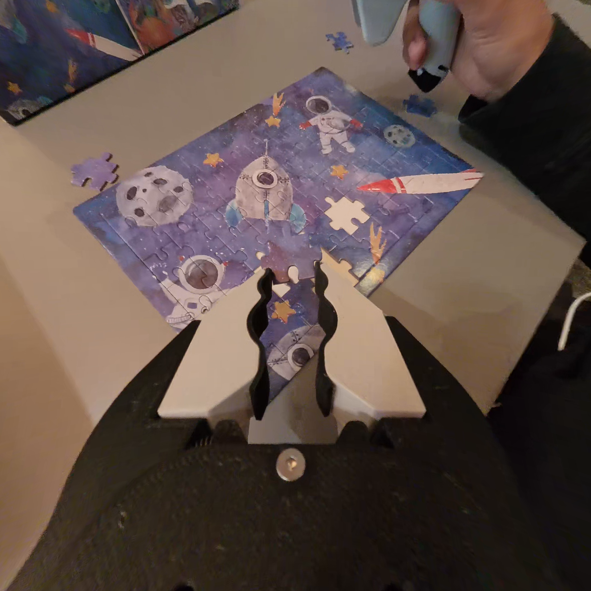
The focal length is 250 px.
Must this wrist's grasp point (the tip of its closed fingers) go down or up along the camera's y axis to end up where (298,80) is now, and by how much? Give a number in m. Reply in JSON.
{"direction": "up", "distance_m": 0.223}

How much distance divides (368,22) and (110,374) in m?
0.30

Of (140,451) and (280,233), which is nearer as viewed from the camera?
(140,451)

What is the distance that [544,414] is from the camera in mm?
156

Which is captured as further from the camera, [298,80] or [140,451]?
[298,80]

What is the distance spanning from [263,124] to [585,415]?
1.073 ft

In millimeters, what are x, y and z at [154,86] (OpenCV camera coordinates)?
(-145, -215, 255)

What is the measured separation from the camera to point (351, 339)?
0.281ft

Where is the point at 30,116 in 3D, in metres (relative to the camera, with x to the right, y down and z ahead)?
(-0.246, -0.166, 0.230)

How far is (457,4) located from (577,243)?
8.40 inches

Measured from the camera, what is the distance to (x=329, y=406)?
0.07 metres

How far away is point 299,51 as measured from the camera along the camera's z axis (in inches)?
11.48

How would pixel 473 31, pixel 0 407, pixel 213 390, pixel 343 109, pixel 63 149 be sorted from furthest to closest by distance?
pixel 343 109
pixel 63 149
pixel 473 31
pixel 0 407
pixel 213 390

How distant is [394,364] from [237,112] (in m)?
0.28

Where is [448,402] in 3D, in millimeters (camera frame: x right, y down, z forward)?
(41, 29, 66)

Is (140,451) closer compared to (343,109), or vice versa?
(140,451)

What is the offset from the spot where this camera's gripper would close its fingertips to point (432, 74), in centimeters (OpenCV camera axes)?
(12.7, -19.1, 7.7)

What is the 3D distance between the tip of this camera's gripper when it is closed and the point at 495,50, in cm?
22.9

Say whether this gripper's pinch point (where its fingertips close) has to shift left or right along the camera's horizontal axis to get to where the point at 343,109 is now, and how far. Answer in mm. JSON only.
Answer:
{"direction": "right", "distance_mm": 51}

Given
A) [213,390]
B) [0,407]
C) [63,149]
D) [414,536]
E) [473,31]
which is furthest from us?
[63,149]

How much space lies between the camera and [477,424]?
6.1 centimetres

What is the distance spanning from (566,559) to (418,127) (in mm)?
330

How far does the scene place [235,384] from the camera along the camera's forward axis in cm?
7.0

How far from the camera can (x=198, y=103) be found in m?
0.25

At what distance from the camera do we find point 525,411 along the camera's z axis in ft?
0.54

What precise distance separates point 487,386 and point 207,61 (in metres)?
0.41

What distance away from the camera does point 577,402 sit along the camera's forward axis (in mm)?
150
